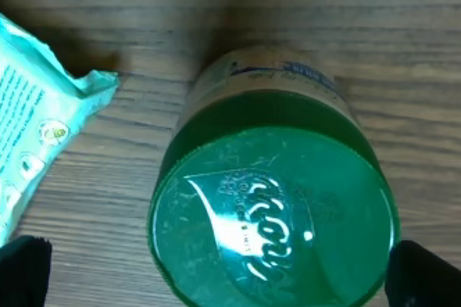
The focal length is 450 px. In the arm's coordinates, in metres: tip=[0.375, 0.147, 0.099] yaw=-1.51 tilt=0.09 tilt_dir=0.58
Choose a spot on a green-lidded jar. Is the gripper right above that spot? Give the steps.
Green-lidded jar: at (274, 221)
Spot straight below the gripper: (222, 217)
Offset right in the image ≈ 0.013 m
Offset up in the image ≈ 0.000 m
Image right, in the arm's axes = (cos(yaw), sin(yaw)) = (cos(-1.51), sin(-1.51)) = (0.061, -0.998)
Image up, in the arm's axes = (-sin(yaw), cos(yaw)) = (0.998, 0.061)
Move = offset right · image right + offset up · image up = 0.013 · (0.061, -0.998) + 0.000 · (0.998, 0.061) = (0.001, -0.013) m
Goal = tip + move = (0.375, 0.147) + (0.001, -0.013) = (0.376, 0.134) m
Distance to move = √(0.001² + (-0.013)²) = 0.013 m
Lined up (within 0.02 m)? 0.013 < 0.02, so yes
